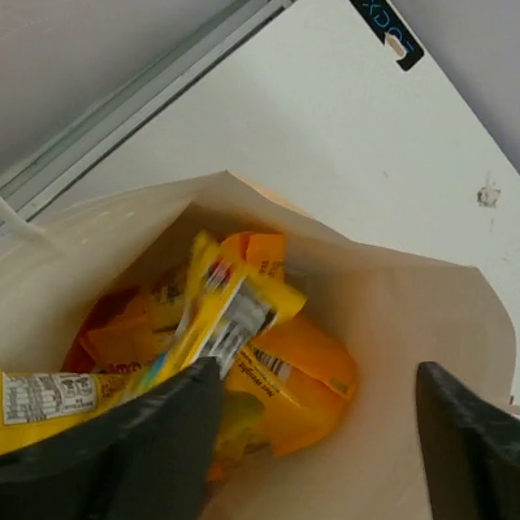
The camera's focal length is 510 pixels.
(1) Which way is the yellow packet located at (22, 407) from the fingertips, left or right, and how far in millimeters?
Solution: 121mm left
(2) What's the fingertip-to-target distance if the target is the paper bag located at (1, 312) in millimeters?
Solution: Approx. 121mm
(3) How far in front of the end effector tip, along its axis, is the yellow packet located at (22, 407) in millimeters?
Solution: Approx. 18mm
